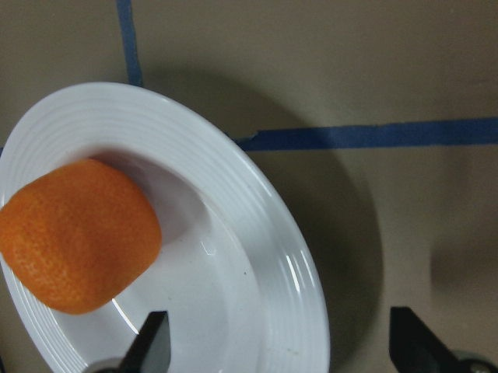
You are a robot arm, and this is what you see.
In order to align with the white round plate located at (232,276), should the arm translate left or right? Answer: left
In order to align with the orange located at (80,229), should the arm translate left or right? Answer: left
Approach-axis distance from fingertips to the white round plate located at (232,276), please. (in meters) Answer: 0.035
